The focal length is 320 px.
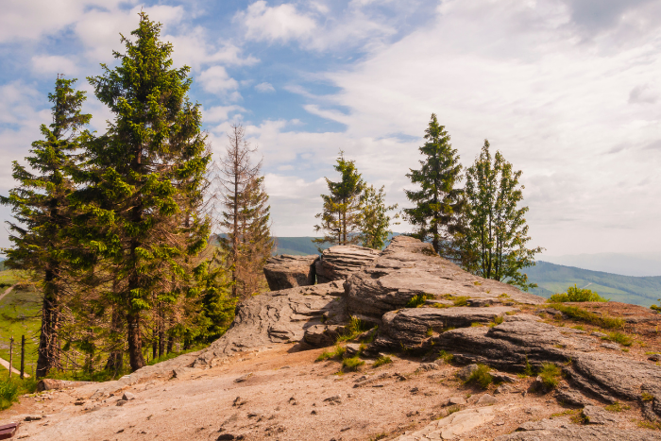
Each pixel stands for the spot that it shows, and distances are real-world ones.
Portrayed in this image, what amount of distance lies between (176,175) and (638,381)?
55.1 feet

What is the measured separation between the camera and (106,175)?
13.4 metres

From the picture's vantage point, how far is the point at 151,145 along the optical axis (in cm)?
1522

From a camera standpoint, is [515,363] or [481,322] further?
[481,322]

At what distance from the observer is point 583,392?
191 inches

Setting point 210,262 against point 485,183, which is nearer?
point 210,262

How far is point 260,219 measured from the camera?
35.0 meters

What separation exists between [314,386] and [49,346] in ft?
60.9

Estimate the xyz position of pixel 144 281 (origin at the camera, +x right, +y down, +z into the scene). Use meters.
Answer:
(-8.78, 2.89, 14.91)

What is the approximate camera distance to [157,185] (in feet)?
46.0

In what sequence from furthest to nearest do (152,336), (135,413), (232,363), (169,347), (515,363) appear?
(169,347) > (152,336) > (232,363) > (135,413) > (515,363)

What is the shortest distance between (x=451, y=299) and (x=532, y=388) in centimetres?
507

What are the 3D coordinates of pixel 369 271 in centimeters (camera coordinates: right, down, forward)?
(181, 235, 1459)

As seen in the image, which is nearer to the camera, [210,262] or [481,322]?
[481,322]

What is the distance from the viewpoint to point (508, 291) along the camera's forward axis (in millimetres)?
11375

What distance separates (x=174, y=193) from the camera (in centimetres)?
1438

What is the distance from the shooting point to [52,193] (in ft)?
56.7

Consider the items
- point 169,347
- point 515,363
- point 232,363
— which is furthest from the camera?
point 169,347

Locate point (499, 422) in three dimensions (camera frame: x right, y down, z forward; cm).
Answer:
(240, 286, 449)

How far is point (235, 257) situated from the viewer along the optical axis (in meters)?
27.1

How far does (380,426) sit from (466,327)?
423 cm

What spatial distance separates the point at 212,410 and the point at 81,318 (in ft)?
41.1

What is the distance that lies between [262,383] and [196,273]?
9.42 m
